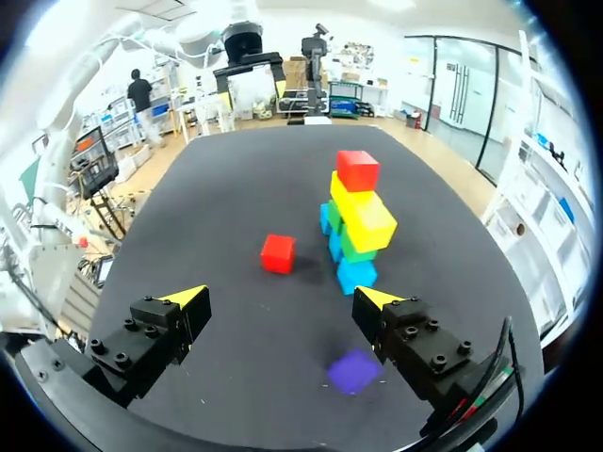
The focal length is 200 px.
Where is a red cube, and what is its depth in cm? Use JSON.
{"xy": [279, 247], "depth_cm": 20.9}
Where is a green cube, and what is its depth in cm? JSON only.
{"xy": [352, 256], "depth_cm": 17.9}
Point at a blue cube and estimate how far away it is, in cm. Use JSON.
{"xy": [325, 225], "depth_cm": 24.9}
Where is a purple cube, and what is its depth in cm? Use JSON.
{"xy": [354, 371], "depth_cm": 11.2}
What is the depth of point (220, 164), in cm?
43.4
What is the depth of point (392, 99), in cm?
364.0
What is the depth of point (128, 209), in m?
1.50
